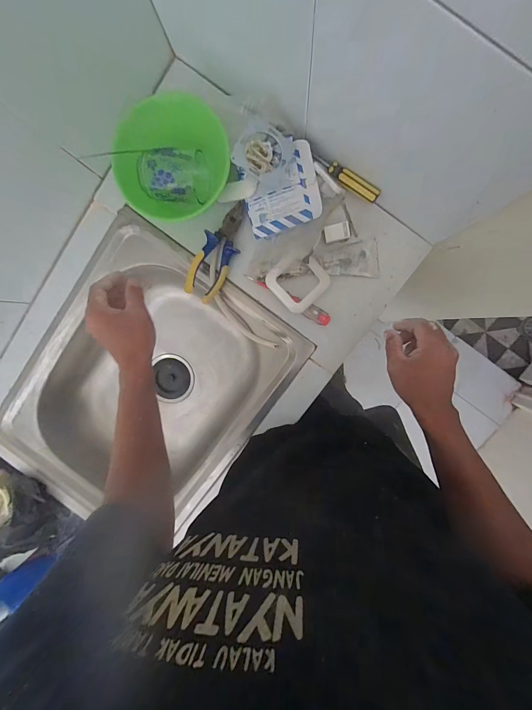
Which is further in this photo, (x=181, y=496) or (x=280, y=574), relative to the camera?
(x=181, y=496)

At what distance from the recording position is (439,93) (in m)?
0.36

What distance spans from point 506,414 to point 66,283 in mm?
1642

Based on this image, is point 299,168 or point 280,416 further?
point 280,416

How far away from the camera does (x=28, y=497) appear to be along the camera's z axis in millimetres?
543

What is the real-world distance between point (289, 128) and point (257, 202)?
0.11 meters

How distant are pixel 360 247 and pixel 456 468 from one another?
0.34 m

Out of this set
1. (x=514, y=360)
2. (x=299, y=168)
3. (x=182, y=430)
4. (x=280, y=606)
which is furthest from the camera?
(x=514, y=360)

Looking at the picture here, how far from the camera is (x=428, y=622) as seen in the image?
315mm

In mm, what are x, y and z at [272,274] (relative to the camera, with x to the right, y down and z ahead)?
(10, -124, 456)

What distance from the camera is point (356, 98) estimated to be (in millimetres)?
408

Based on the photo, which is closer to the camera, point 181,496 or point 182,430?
point 181,496

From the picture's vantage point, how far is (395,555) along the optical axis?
0.36 meters

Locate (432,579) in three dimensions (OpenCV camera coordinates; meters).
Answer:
(0.187, 0.252, 0.334)

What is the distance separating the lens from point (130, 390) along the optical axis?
386 mm

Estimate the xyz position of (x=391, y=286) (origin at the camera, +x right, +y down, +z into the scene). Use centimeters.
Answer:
(20.0, -10.8, 47.2)

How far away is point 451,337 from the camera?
130.7 centimetres

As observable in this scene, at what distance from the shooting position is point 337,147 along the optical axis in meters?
0.45

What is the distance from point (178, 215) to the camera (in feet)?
1.53

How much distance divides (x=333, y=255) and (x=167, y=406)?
46.4cm

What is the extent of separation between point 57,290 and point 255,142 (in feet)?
1.36

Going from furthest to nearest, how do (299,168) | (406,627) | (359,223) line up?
(359,223), (299,168), (406,627)

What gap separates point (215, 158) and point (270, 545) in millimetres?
508
